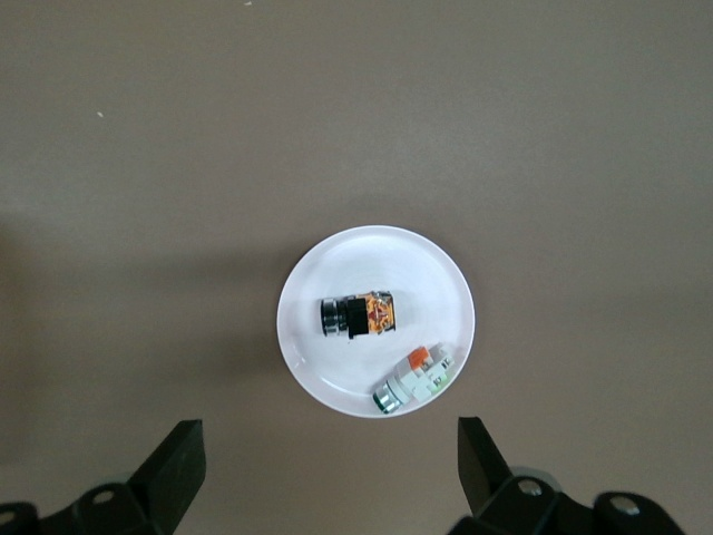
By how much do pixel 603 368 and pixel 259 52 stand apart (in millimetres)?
446

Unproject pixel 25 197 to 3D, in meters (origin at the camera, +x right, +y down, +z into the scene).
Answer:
(-0.314, -0.067, 0.402)

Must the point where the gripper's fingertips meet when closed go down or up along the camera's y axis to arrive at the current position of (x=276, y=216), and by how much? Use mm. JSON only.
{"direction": "up", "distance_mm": 109}

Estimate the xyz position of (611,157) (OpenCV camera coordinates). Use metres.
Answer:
(0.235, -0.104, 0.398)

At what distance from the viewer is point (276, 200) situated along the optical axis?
40.4 centimetres

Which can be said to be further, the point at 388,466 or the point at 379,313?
the point at 388,466

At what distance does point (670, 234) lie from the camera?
408mm

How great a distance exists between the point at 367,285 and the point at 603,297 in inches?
9.07

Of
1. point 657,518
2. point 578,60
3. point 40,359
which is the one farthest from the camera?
point 40,359

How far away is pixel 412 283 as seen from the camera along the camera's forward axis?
41.1 centimetres

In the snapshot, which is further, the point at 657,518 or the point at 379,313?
the point at 379,313

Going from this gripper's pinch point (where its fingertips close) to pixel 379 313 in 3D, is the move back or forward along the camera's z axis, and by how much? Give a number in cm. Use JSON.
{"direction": "forward", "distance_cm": 22.3}

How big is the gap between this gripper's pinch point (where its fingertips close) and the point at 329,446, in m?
0.301

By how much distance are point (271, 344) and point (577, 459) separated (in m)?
0.336

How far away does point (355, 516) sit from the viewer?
450 mm

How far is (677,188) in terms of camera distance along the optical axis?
15.84 inches

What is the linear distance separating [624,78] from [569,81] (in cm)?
5.0

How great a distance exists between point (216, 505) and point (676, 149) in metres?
0.573

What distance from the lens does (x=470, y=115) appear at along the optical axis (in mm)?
393

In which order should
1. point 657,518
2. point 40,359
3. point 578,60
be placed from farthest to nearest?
point 40,359 → point 578,60 → point 657,518

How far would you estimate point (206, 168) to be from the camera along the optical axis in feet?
1.309

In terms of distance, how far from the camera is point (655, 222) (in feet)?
1.335

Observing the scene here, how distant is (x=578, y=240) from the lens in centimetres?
40.9

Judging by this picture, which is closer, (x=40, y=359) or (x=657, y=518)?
(x=657, y=518)

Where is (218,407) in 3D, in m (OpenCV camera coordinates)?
(-0.141, 0.139, 0.432)

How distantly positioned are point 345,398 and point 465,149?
0.860 ft

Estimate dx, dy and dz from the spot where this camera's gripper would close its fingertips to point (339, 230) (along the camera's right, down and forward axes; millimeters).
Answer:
(-8, -97, 245)
